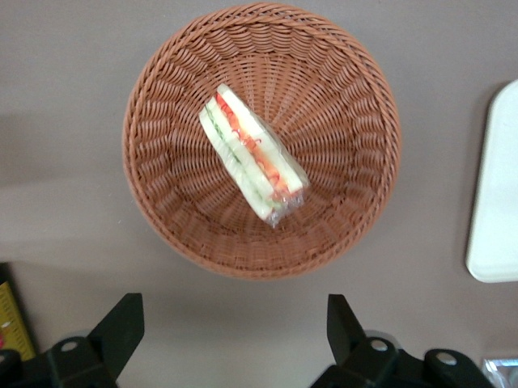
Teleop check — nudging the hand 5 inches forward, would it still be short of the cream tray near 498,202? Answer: Yes.
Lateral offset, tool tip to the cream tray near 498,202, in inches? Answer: right 12.6
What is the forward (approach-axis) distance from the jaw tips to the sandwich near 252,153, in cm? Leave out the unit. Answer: 13.6
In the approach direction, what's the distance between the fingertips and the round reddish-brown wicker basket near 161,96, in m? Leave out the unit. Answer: 0.190
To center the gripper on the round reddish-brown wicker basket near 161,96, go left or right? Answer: left
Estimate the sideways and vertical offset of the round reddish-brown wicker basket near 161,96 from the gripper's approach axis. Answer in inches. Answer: left 3.6, up 5.1
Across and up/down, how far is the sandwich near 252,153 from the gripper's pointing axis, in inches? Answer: right 0.2, up 2.8
